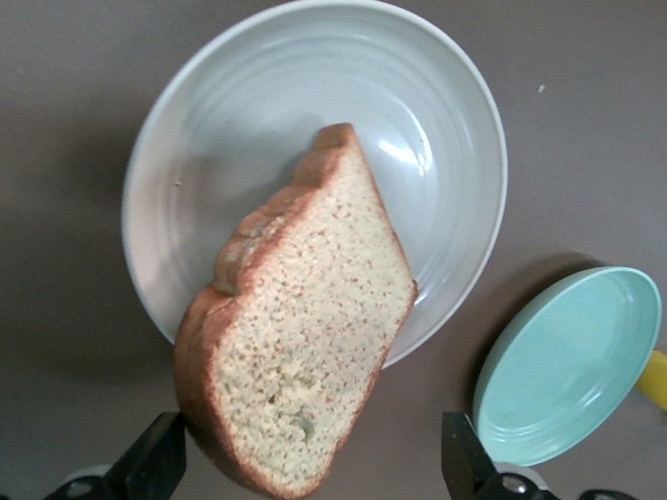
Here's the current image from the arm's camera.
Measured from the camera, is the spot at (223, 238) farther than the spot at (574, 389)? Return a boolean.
False
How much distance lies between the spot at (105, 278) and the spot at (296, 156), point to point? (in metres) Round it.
Approx. 0.11 m
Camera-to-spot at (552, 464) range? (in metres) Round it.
Approx. 0.47 m
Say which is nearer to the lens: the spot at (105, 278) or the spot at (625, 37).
The spot at (105, 278)
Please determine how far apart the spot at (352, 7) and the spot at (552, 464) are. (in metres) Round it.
Approx. 0.50 m
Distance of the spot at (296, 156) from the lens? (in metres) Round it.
Approx. 0.22 m
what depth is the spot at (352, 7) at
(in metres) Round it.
Approx. 0.18 m
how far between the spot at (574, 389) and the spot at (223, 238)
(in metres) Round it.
Approx. 0.38 m
